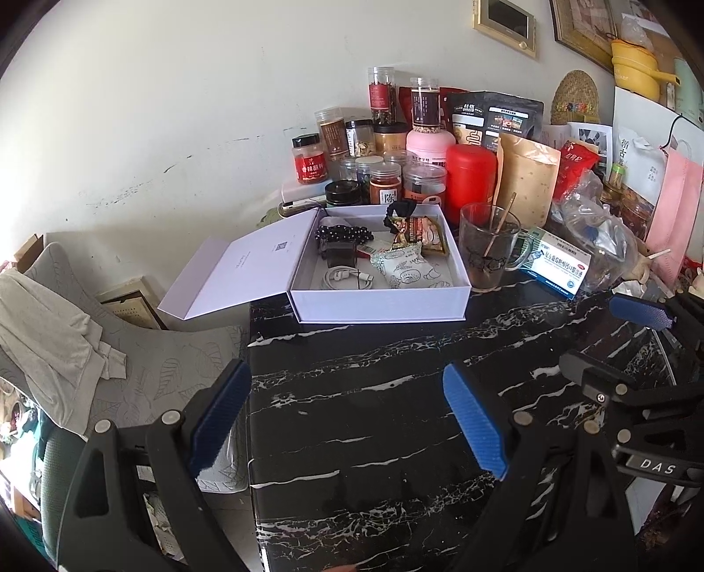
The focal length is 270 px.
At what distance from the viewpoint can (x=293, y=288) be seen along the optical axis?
0.340m

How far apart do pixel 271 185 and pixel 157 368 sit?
2.015 feet

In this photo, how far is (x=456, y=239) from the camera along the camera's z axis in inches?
18.72

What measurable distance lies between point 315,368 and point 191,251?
567 mm

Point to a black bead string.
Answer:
(343, 233)

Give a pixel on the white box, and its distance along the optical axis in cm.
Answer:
[378,304], 32.9 cm

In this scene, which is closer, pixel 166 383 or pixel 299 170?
pixel 299 170

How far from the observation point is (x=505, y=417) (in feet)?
0.225

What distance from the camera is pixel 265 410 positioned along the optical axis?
10.74 inches

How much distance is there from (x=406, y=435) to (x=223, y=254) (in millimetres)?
482

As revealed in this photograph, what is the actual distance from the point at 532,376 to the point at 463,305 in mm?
131

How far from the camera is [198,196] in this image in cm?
57.7

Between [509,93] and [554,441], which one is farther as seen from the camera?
[509,93]

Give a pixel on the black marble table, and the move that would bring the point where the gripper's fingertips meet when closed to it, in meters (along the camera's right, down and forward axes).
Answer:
(396, 373), offset (0.056, 0.068, 0.164)

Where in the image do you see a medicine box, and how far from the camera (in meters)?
(554,263), 0.334 meters

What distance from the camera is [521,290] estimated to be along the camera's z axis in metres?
0.362

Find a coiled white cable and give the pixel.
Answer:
(341, 274)

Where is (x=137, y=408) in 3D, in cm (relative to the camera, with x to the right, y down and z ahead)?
(-57.2, 33.7, 51.2)

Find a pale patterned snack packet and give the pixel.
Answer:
(405, 268)

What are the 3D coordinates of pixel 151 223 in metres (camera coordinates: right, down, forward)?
(-0.535, -0.164, 0.581)

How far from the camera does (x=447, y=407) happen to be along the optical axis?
0.254m

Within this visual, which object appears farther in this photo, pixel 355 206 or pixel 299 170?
pixel 299 170

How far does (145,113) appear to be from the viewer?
40.6cm
